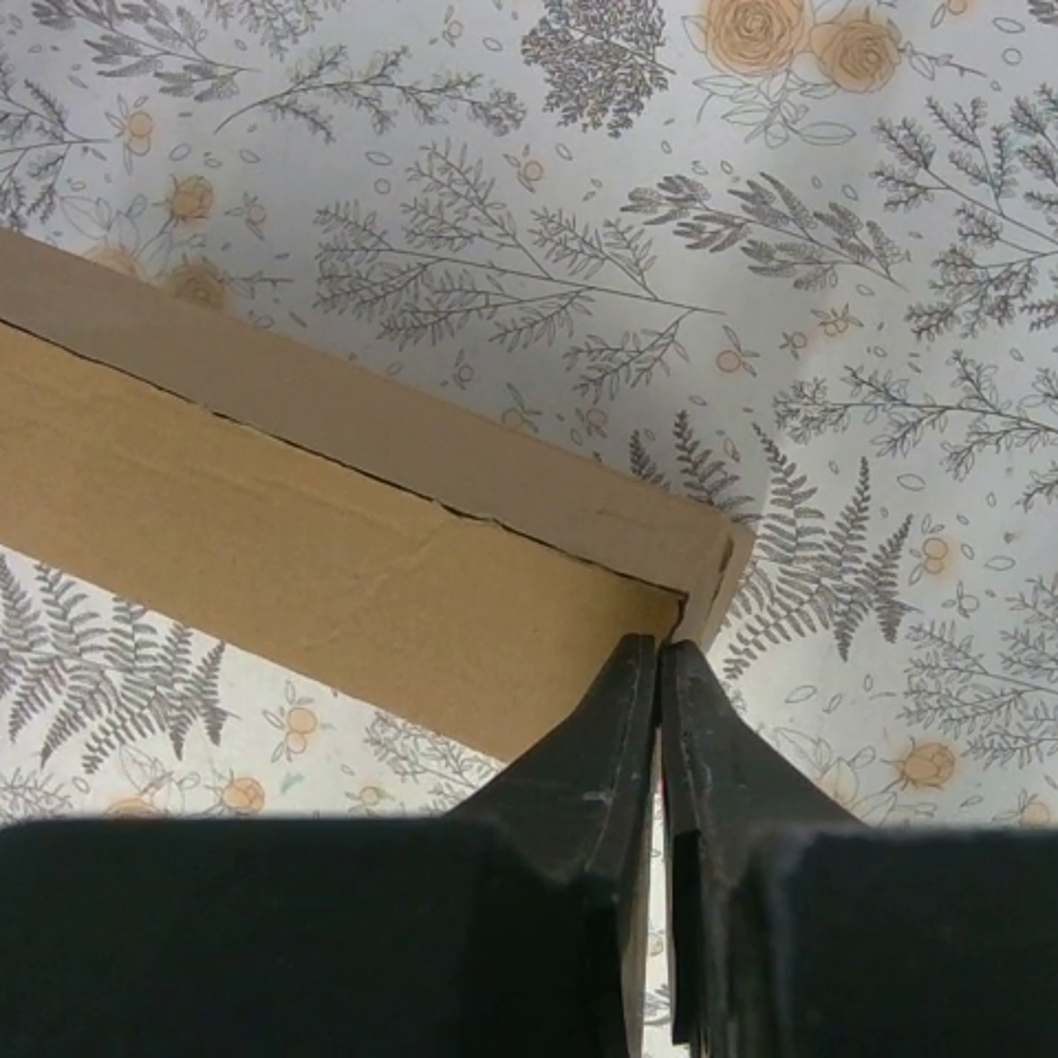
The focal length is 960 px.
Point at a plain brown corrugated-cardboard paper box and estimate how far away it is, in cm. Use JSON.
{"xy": [281, 497], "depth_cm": 19.6}
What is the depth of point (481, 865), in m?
0.034
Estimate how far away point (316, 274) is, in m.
0.387
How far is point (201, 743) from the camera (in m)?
0.408
